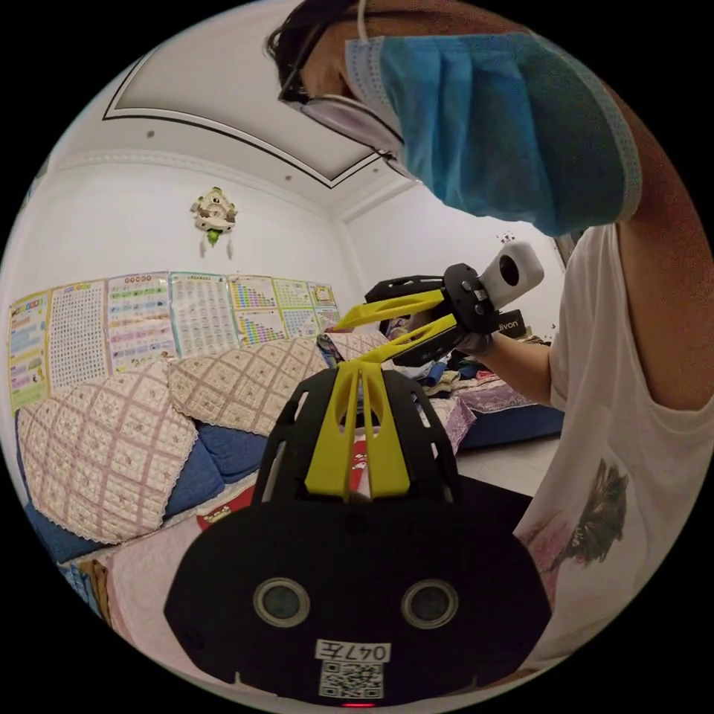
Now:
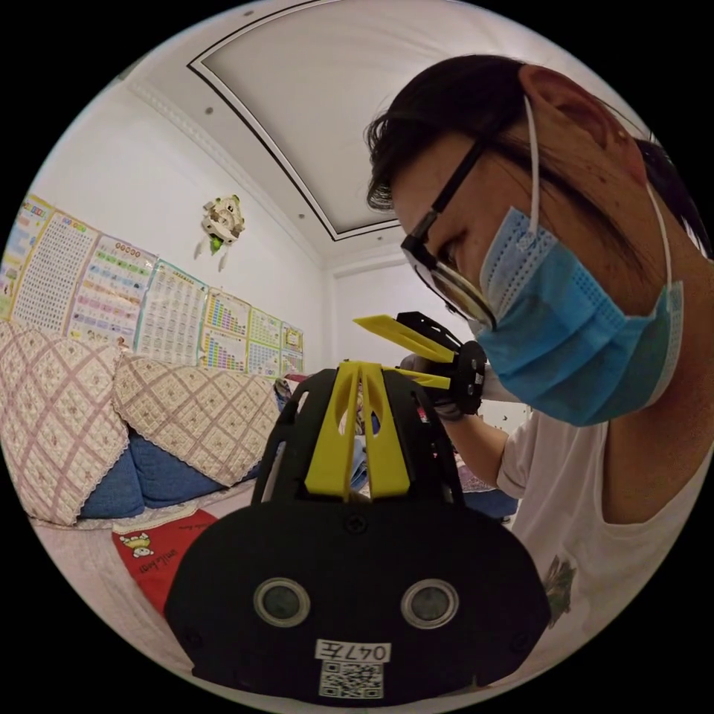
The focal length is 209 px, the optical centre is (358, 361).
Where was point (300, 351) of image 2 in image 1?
[334, 304]
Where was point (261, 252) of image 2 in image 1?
[263, 226]
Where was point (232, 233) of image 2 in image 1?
[228, 221]
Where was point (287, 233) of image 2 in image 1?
[281, 199]
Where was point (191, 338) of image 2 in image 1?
[227, 326]
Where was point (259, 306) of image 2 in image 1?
[280, 275]
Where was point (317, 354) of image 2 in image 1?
[351, 302]
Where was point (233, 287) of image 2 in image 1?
[248, 267]
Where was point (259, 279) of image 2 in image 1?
[271, 250]
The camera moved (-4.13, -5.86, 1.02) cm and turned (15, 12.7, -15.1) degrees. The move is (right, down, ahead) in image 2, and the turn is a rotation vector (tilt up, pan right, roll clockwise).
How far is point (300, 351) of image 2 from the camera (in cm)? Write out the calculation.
Same point in image 1: (334, 304)
Lens distortion: small
Without the rotation = (334, 304) rotated by (-15, -12.7, 15.1) degrees = (296, 348)
Disparity in x = 296 − 300 = -4 px, too small to triangulate
Estimated depth ≈ 268.2 cm
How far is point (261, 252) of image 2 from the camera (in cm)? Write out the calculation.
Same point in image 1: (263, 226)
Lens distortion: too large to triangulate
Estimated depth ≈ 201.7 cm
